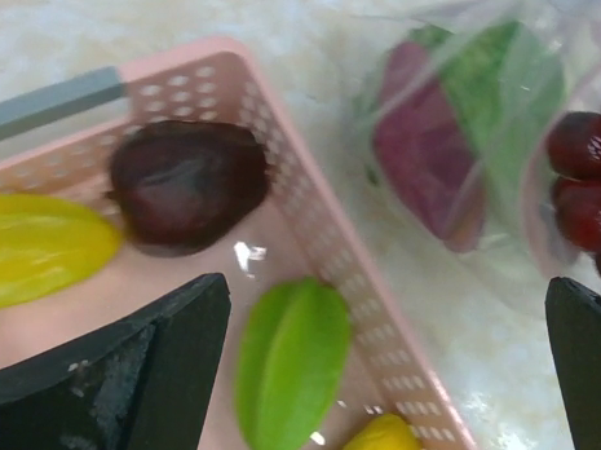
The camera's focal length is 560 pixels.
Because of the magenta sweet potato at (421,149), which side of the frame is the safe lane, left or right?
A) right
B) left
B) left
If the green pod at (291,366) drifted to the left in the image, would it gain clearance from the magenta sweet potato at (421,149)?
A) no
B) yes
B) yes
If I draw an arrow from the gripper to the yellow star-shaped fruit at (0,250), does it point left or right?
A) right
B) left
B) left
From the camera's view, is it false that the green pod at (291,366) is to the left of the gripper?
A) yes
B) no
B) no
After a vertical cut through the gripper's center, which piece, left or right, should I keep to get rid of the yellow star-shaped fruit at (0,250)?
A) left
B) right
B) right
